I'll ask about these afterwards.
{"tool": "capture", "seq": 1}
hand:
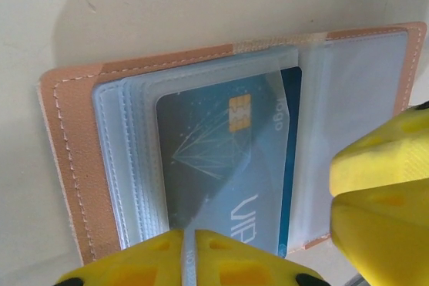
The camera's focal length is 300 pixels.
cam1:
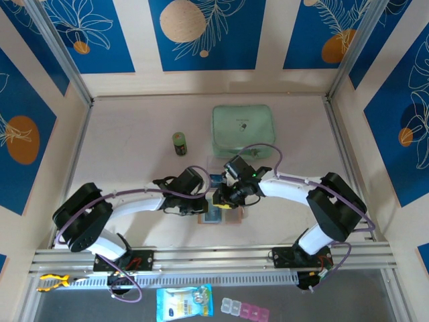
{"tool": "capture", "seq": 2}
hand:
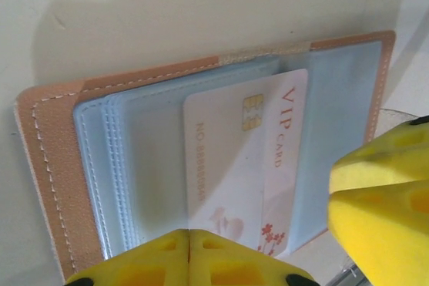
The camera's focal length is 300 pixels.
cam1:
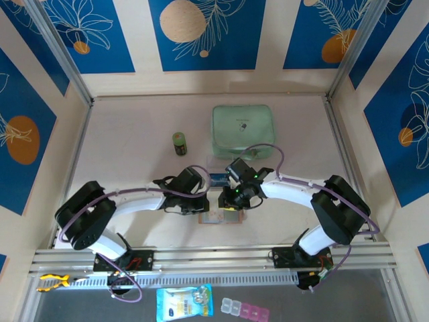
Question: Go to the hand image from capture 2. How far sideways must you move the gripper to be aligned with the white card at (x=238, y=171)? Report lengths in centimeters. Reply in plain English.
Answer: 1.7 cm right to line up with the white card at (x=238, y=171).

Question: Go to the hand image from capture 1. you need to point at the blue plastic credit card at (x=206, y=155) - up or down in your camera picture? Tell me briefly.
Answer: Should be up.

